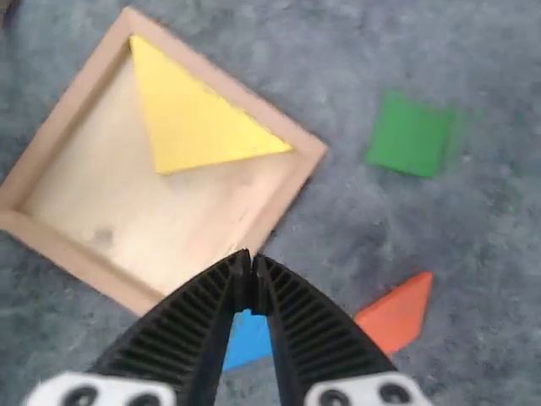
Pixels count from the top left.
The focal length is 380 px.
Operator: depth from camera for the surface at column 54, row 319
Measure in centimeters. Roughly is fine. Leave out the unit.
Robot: 20
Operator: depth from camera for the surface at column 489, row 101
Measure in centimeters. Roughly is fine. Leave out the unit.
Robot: 21
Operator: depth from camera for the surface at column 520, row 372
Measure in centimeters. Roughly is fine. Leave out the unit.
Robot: 21
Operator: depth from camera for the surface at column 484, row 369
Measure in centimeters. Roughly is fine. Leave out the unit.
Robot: 21
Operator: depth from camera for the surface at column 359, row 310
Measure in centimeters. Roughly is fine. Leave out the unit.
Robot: 21
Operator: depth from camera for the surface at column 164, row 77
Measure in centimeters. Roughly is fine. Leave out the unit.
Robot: 19
